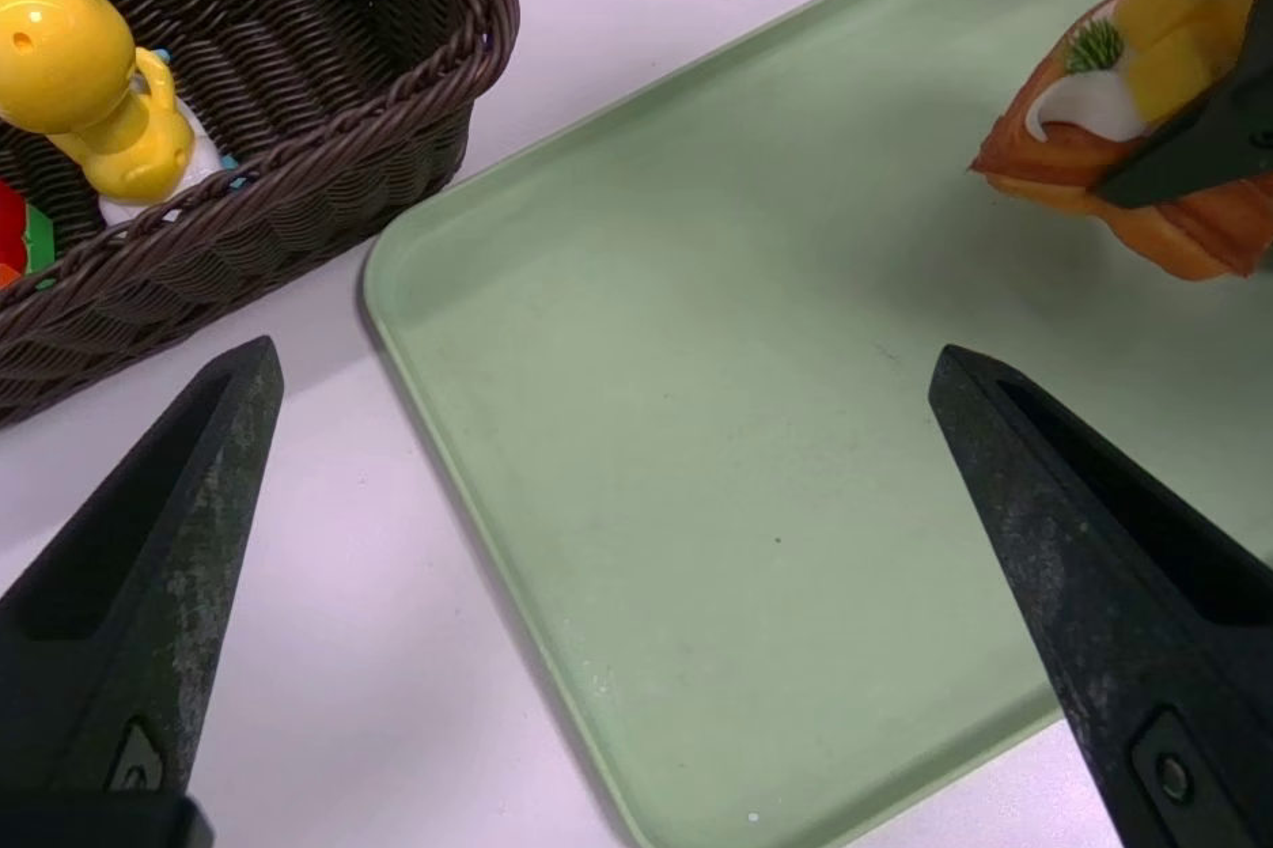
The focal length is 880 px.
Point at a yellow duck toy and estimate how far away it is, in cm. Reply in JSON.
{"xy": [49, 57], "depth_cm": 26.4}
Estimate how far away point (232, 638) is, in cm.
31.6
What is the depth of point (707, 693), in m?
0.286
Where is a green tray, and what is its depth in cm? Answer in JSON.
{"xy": [671, 306], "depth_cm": 33.6}
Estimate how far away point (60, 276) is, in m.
0.258
